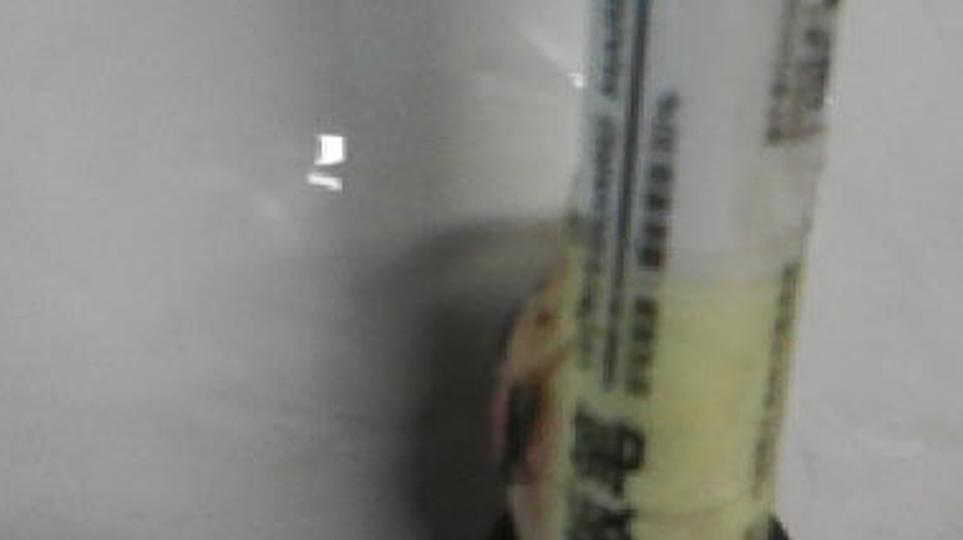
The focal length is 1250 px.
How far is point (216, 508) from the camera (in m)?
0.099
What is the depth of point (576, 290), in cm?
8.1
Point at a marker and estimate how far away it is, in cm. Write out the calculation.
Pixel: (652, 348)
Edges: (571, 214), (804, 247)
Size in the image = √((804 − 571)² + (247 − 214)²) = 235 px
Actual size ≈ 1.5 cm
Distance = focal length × actual size / size in the image = 1250 × 1.5 / 235 = 8.0 cm
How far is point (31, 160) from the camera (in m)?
0.089
